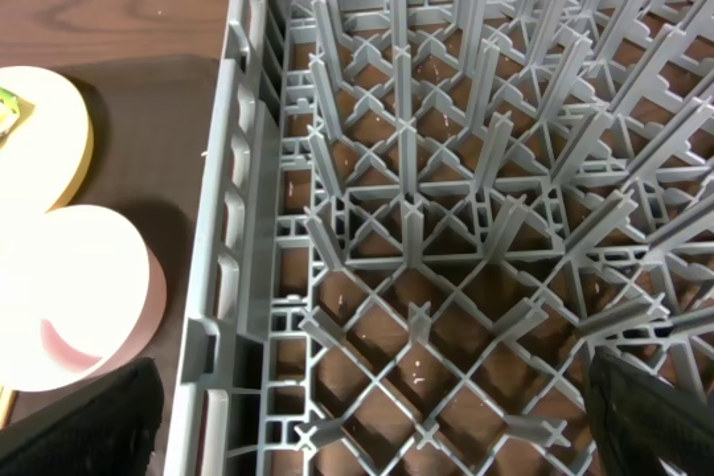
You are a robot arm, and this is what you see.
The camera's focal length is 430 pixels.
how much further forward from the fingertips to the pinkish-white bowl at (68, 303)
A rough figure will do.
19 cm

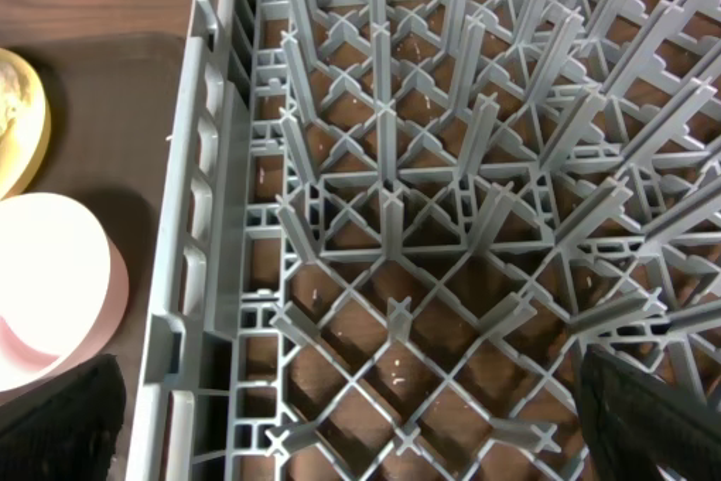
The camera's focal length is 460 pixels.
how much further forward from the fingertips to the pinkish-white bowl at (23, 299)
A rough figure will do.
19 cm

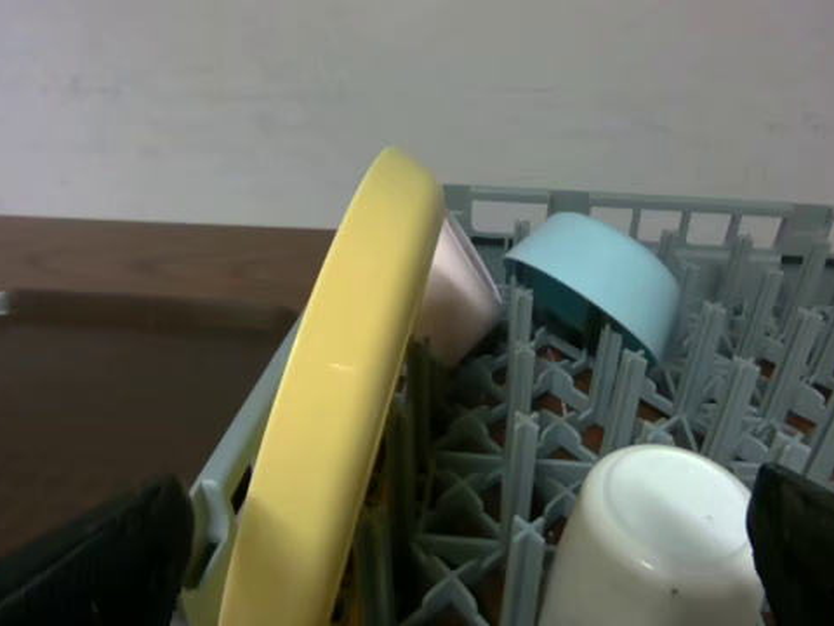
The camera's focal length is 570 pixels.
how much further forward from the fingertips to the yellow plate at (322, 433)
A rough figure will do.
3 cm

